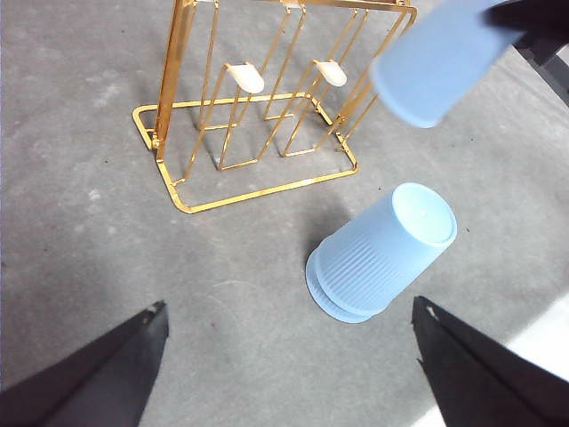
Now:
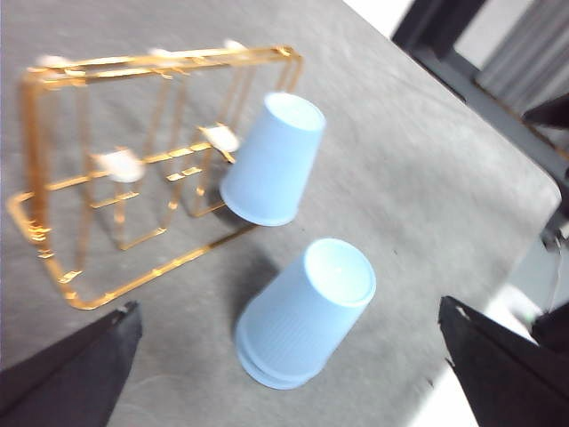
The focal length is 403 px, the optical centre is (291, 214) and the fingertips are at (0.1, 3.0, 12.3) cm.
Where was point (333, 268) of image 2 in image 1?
[418, 209]
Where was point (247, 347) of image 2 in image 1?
[318, 274]
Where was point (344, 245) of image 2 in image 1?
[430, 192]
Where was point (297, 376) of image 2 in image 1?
[360, 310]
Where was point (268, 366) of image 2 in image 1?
[335, 294]
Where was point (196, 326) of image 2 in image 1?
[275, 249]
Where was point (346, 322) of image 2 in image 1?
[421, 261]
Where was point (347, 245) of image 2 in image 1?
[432, 193]
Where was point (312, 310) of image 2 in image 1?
[392, 242]
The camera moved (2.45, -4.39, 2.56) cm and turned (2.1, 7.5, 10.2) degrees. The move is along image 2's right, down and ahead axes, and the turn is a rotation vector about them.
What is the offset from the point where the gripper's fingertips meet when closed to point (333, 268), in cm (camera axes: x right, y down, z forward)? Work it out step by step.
Match in image 1: (418, 209)
Lens distortion: small
Corrected for the turn = (418, 209) rotated by (-2.1, -7.5, -10.2) degrees = (361, 207)
Shift in y = 207 - 268 = -61 px
Pixels from centre = 207 - 214 = -7 px
Depth = (focal length * move down - pixels from centre * move ahead) / shift = (403 * (-4.39) - (-7) * 2.56) / (-61) = (-1769.17 - (-17.92)) / (-61) = -1751.25 / (-61) = 28.7 cm
Right of the camera = (x - centre x) * depth / focal length = (333 - 291) * 28.7 / 403 = 3.0 cm
Down from the camera = (y - centre y) * depth / focal length = (268 - 214) * 28.7 / 403 = 3.8 cm
Offset = (right, down, depth) - fingertips = (3.0, 3.8, 28.7) - (0.1, 3.0, 12.3) = (2.9, 0.8, 16.4) cm
Between the fingers? no
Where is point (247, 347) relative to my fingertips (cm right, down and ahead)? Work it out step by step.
Match in image 1: (318, 274)
Lens distortion: small
Corrected for the turn = (318, 274) rotated by (-2.1, -7.5, -10.2) degrees = (277, 288)
Shift in y = 288 - 347 = -59 px
Pixels from centre = 288 - 214 = 74 px
Depth = (focal length * move down - pixels from centre * move ahead) / shift = (403 * (-4.39) - 74 * 2.56) / (-59) = (-1769.17 - 189.44) / (-59) = -1958.61 / (-59) = 33.2 cm
Right of the camera = (x - centre x) * depth / focal length = (247 - 291) * 33.2 / 403 = -3.6 cm
Down from the camera = (y - centre y) * depth / focal length = (347 - 214) * 33.2 / 403 = 11.0 cm
Offset = (right, down, depth) - fingertips = (-3.6, 11.0, 33.2) - (0.1, 3.0, 12.3) = (-3.7, 8.0, 20.9) cm
Between the fingers? no
